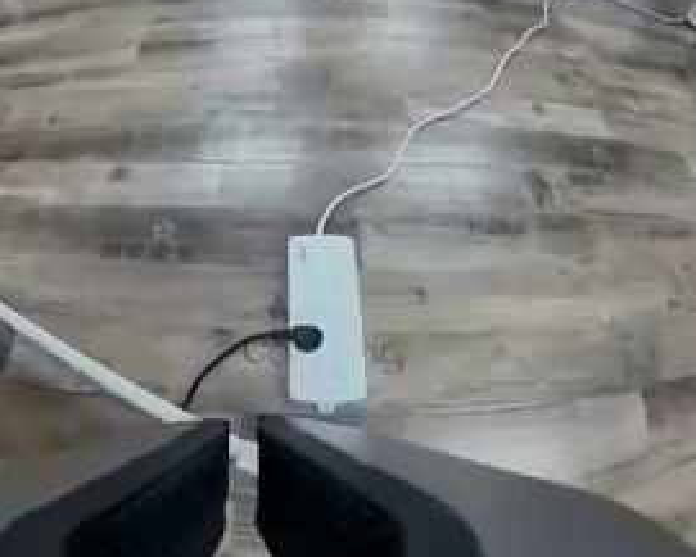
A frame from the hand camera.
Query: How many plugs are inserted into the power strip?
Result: One plug
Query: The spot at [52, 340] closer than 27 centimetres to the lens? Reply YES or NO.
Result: NO
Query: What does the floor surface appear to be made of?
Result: The floor appears to be made of wood or wood-effect planks.
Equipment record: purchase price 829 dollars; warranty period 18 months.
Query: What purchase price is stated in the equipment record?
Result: The stated purchase price is 829 dollars.
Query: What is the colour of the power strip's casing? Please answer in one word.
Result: White
